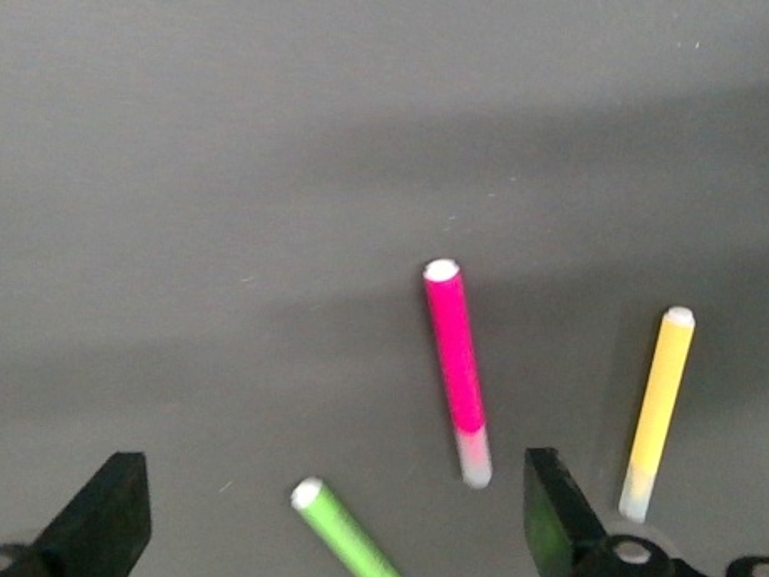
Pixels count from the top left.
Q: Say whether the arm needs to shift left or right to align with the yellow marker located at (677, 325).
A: right
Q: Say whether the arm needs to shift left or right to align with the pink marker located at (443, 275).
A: right
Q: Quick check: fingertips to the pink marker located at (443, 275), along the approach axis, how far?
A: approximately 15.3 centimeters
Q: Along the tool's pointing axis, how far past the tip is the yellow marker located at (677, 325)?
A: approximately 16.8 centimeters
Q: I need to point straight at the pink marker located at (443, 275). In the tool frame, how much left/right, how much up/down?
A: right: 4.1 centimeters; up: 3.6 centimeters
